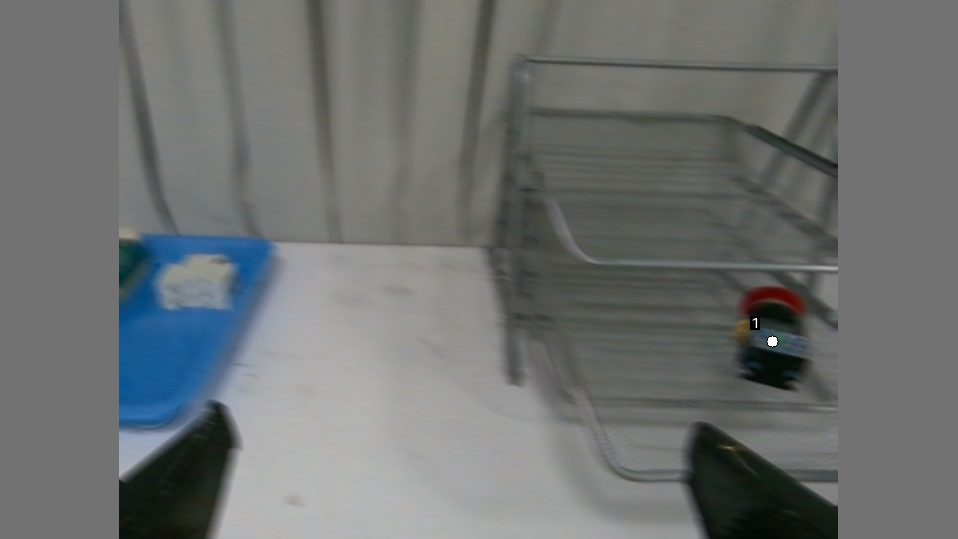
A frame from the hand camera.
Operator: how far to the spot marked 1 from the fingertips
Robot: 36.2 centimetres
